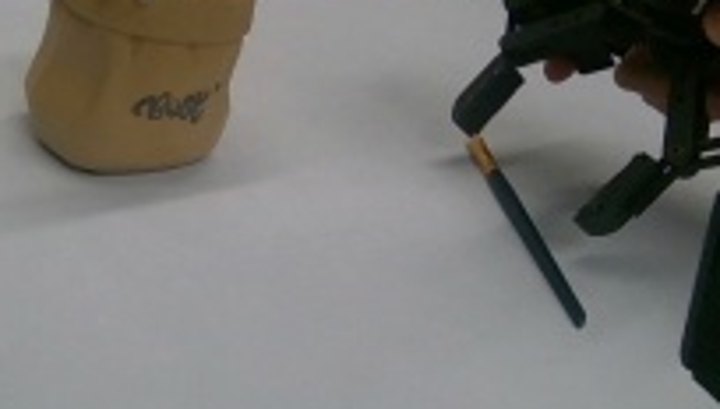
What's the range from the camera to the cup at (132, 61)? 26.7 cm.
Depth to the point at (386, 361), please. 25.8 cm.
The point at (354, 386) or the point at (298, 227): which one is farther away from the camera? The point at (298, 227).
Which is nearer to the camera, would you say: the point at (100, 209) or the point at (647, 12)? The point at (100, 209).
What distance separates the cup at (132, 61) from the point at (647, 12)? 22.2 cm.
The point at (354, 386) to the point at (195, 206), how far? 9.9 cm.
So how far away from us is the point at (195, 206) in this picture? 29.6 cm.
